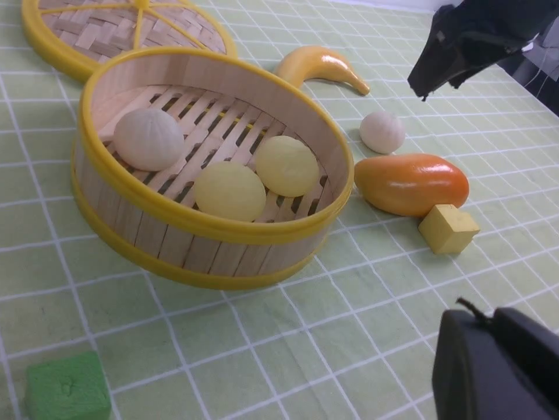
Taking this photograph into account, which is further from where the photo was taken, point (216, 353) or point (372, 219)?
point (372, 219)

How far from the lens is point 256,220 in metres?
0.406

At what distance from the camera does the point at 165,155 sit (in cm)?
39.2

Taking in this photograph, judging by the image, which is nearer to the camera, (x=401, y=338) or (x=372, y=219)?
(x=401, y=338)

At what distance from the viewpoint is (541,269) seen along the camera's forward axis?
1.871ft

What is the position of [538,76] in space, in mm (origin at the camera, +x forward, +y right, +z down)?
(1121, 547, -282)

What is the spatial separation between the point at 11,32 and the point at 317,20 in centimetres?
48.6

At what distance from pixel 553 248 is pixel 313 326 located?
0.367m

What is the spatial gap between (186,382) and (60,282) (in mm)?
105

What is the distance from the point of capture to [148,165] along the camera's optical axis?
391mm

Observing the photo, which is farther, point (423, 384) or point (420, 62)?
point (420, 62)

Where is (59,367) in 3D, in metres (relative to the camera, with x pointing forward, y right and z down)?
(0.271, -0.113, 0.081)

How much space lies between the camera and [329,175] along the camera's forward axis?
470mm

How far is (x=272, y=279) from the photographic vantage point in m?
0.399

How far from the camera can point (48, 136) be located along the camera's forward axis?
0.432 m

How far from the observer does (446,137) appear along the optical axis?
2.368ft

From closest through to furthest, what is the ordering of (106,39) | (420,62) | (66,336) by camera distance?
1. (66,336)
2. (420,62)
3. (106,39)

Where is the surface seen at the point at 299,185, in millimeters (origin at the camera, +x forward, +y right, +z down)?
(434, 16, -20)

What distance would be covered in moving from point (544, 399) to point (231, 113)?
17.39 inches

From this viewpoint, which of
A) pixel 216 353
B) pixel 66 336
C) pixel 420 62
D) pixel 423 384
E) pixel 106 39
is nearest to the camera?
pixel 66 336

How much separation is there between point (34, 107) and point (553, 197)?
0.634 m

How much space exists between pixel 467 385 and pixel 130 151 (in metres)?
0.336

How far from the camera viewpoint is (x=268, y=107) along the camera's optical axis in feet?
1.671
